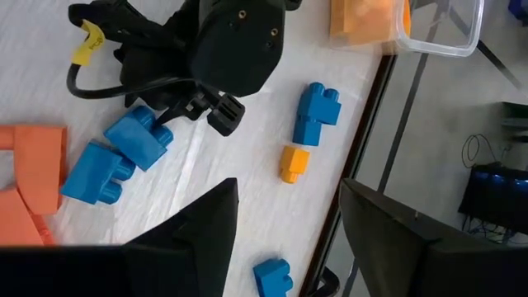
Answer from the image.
- quick check: the orange block at pixel <294, 160> left or right of the tool tip
- Right
- how far is the blue block at pixel <101, 166> off the gripper centerline, left or right? Roughly is fine.
- Left by 19cm
- How far in front of the tool tip does the orange block at pixel <294, 160> sit along the gripper's pointing direction, ignoring sideways offset? Roughly is fine.
- 30cm
